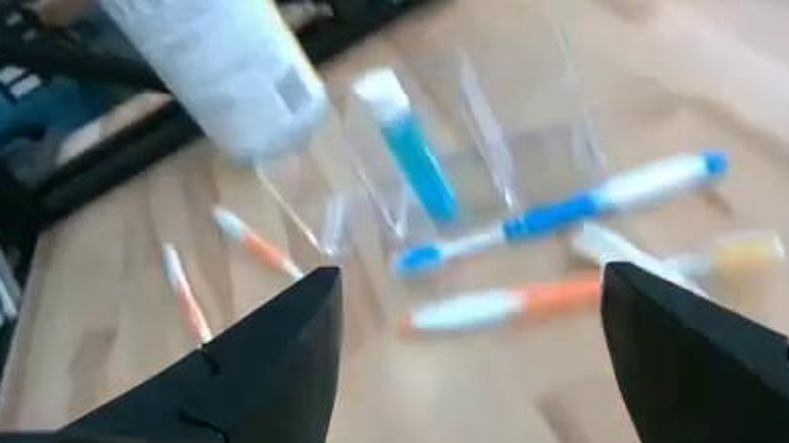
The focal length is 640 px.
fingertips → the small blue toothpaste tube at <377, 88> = 24 cm
